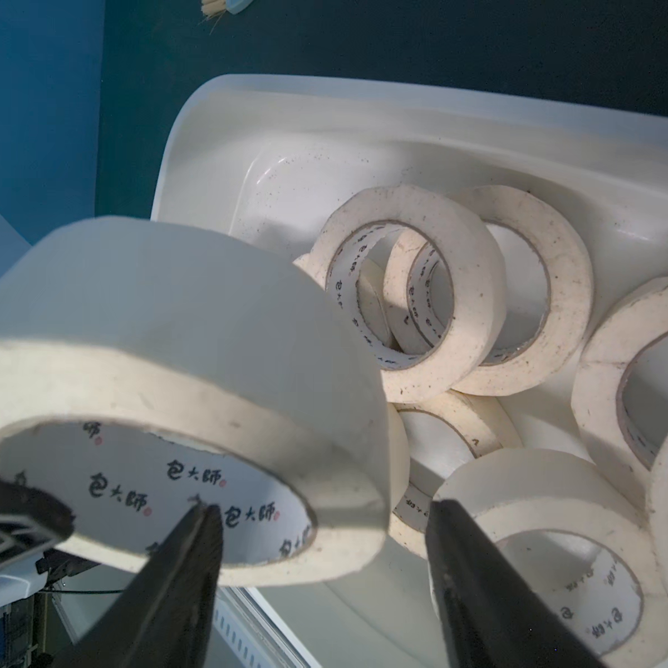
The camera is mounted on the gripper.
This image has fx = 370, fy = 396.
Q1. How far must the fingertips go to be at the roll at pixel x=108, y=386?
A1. 6.1 centimetres

